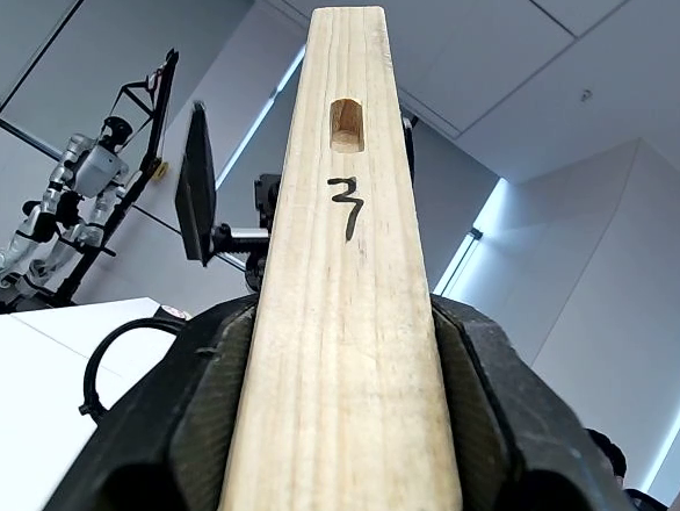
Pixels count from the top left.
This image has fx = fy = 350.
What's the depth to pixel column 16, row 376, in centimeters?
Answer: 55.0 cm
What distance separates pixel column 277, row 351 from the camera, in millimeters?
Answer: 74 mm
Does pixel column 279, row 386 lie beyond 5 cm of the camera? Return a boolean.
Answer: True
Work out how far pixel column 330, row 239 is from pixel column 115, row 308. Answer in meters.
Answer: 1.145 m
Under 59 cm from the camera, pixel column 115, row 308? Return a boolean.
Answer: False
